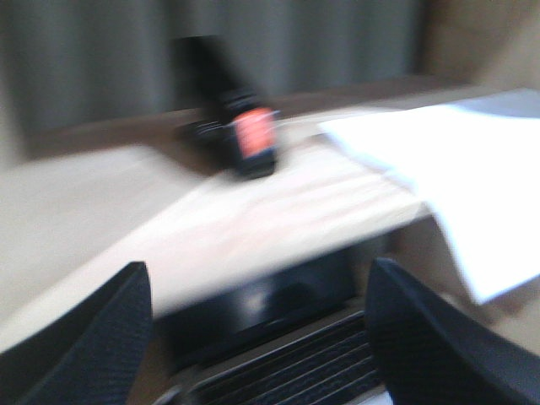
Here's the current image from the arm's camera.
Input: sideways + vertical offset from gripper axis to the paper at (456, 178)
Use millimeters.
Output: 150 millimeters right, 38 millimeters down.
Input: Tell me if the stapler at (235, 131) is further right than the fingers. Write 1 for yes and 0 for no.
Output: 0
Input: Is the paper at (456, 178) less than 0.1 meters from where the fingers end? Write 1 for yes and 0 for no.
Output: 0
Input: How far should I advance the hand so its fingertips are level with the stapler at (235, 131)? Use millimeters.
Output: 203 millimeters forward.
